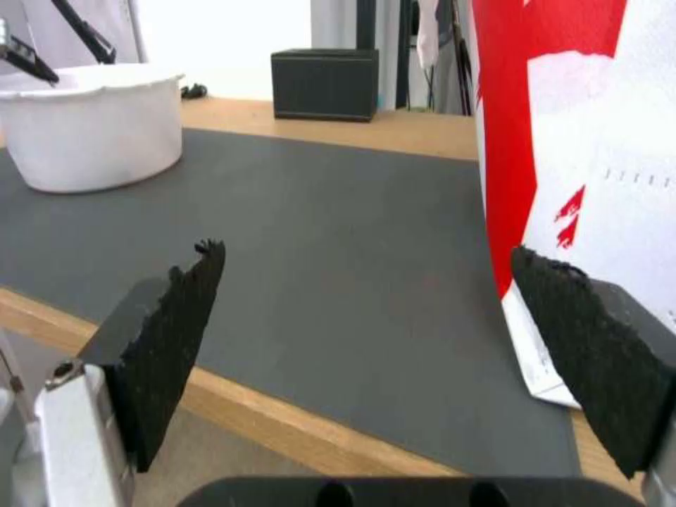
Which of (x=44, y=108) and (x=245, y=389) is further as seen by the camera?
(x=44, y=108)

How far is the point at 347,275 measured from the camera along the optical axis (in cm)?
31.6

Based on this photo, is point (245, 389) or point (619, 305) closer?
point (619, 305)

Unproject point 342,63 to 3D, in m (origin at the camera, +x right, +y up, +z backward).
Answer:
(0.008, 0.275, -0.663)

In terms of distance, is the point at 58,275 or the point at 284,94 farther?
the point at 284,94

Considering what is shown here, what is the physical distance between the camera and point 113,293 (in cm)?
29.7

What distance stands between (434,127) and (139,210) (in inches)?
20.91

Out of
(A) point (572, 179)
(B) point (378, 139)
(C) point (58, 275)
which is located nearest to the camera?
(A) point (572, 179)

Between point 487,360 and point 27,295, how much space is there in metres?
0.38

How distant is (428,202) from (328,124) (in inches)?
12.75

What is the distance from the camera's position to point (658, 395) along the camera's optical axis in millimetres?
74

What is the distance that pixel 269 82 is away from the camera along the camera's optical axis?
0.88 m

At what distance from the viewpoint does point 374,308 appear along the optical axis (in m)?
0.28

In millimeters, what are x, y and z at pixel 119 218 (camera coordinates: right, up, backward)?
(-251, 31, -394)

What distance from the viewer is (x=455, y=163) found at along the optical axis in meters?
0.53

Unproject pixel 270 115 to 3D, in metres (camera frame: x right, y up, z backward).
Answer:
(-0.149, 0.227, -0.752)

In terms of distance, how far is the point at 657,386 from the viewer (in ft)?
0.24

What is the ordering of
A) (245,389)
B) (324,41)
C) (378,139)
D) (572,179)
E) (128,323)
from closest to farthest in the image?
(128,323) < (572,179) < (245,389) < (378,139) < (324,41)

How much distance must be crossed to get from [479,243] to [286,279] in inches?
7.90

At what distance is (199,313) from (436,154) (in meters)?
0.51

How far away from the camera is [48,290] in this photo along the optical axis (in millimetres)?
301

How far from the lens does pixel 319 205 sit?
0.42 m

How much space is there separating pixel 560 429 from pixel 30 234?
1.640ft
